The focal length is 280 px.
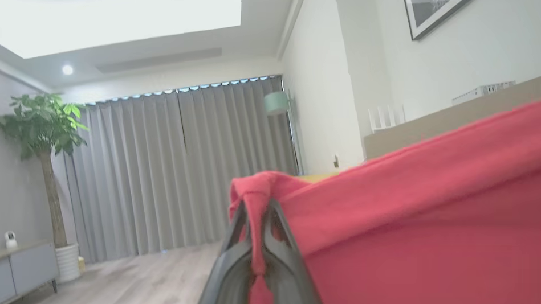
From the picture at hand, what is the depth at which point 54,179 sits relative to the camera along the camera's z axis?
280.7 cm

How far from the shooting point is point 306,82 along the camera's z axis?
2.917 metres

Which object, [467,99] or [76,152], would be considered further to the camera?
[76,152]

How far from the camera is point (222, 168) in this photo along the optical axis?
3.659 metres

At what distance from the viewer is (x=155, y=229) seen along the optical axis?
344.2 centimetres

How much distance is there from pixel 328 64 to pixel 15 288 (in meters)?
2.976

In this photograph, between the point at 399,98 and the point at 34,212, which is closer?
the point at 399,98

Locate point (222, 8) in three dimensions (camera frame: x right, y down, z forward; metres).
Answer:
(-0.476, -1.395, 2.828)

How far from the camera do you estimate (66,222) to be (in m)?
3.124

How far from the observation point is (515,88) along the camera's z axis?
879 mm

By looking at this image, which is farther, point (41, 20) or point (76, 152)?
point (76, 152)

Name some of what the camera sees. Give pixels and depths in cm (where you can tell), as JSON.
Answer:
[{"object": "potted plant", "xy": [41, 131], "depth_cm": 263.8}, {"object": "garment", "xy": [463, 250]}]

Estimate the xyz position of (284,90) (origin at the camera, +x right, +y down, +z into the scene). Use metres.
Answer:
(0.182, -0.814, 3.860)

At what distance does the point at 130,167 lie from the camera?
3503 millimetres

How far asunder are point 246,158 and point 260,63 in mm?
1279

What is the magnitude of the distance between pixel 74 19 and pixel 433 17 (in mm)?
2890

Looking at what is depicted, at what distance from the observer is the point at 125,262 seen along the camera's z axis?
10.298ft

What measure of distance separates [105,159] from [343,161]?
296.0cm
